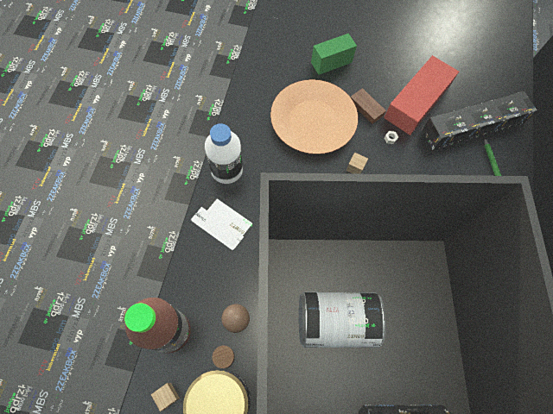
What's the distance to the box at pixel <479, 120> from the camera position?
0.711 m.

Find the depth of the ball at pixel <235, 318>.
Somewhere near 0.578 m.

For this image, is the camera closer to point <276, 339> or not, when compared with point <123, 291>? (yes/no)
yes

